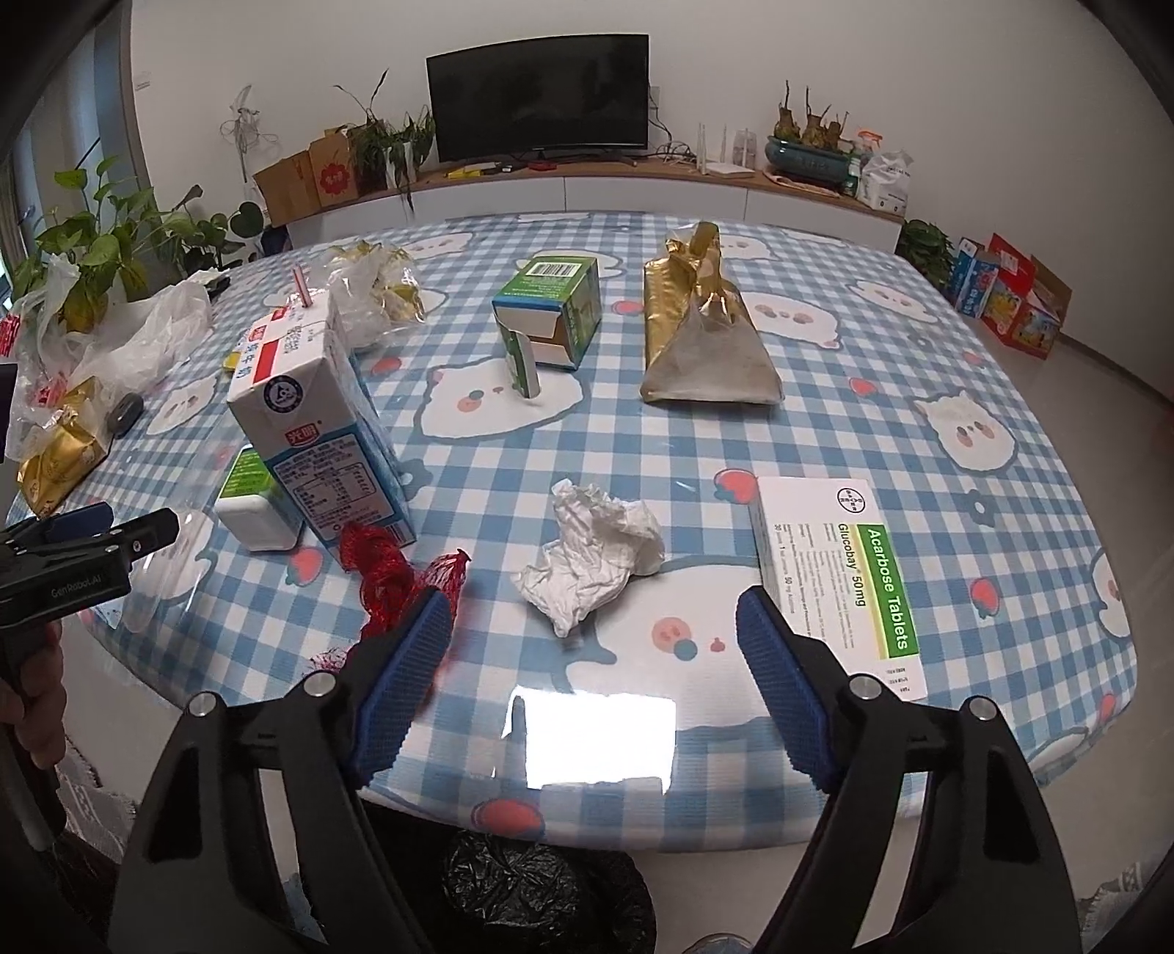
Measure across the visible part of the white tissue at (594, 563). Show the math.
Physical size ≈ 4.1 cm
Opposite edges: (553, 506), (617, 595)
Apparent size = √((617 - 553)² + (595 - 506)²) = 110 px
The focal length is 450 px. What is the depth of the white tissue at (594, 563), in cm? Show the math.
Distance = focal length · physical size / apparent size = 450 · 4.1 / 110 = 16.8 cm
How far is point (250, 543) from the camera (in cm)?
18.6
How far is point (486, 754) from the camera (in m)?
0.142
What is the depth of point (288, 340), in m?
0.129
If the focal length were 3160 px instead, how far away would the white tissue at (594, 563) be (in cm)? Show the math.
Distance = focal length · physical size / apparent size = 3160 · 4.1 / 110 = 117.8 cm
